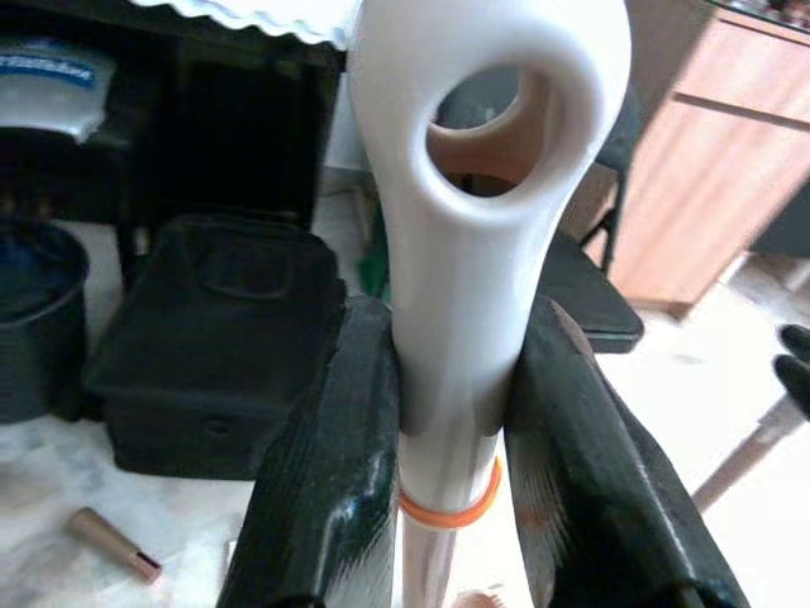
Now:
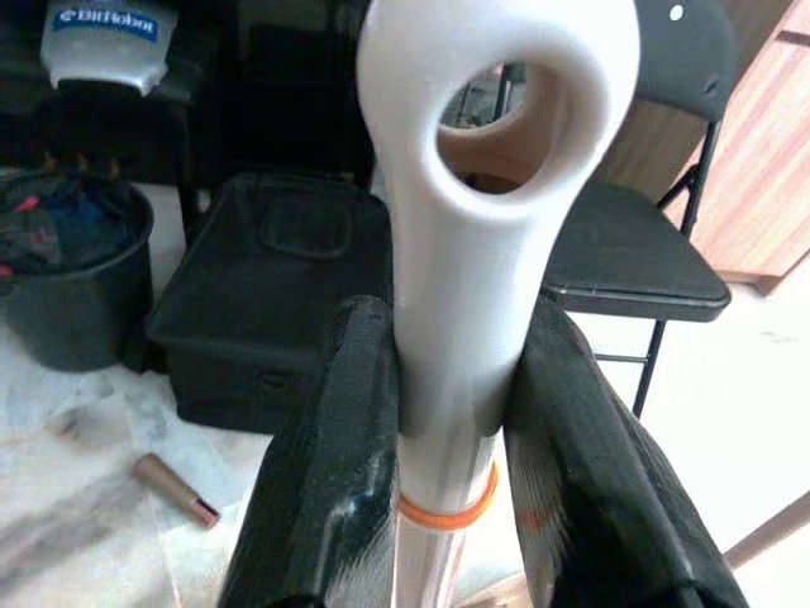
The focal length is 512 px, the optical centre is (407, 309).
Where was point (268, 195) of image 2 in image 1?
[209, 237]
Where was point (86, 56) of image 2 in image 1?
[19, 104]
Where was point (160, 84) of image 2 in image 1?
[97, 131]
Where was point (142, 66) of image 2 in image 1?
[78, 113]
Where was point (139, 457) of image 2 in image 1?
[73, 512]
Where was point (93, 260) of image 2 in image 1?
[23, 308]
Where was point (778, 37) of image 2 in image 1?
[674, 98]
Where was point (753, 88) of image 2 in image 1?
[657, 139]
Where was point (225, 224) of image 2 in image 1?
[165, 268]
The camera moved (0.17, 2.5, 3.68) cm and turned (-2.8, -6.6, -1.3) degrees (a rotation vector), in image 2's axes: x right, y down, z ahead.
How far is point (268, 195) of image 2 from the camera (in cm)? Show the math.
Match in image 1: (209, 237)
Lens distortion: small
Without the rotation = (209, 237) rotated by (2.8, 6.6, 1.3) degrees = (275, 211)
Parallax in y = 211 - 195 = 16 px
Pixels from centre = 211 - 309 = -98 px
Depth = (focal length * move down - pixels from centre * move ahead) / parallax = (512 * 2.5 - (-98) * 3.68) / 16 = (1280 - (-360.64)) / 16 = 1640.64 / 16 = 102.5 cm
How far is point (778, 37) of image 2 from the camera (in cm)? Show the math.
Match in image 1: (674, 98)
Lens distortion: small
Without the rotation = (674, 98) rotated by (2.8, 6.6, 1.3) degrees = (767, 59)
Parallax in y = 59 - 37 = 22 px
Pixels from centre = 59 - 309 = -250 px
Depth = (focal length * move down - pixels from centre * move ahead) / parallax = (512 * 2.5 - (-250) * 3.68) / 22 = (1280 - (-920)) / 22 = 2200 / 22 = 100.0 cm
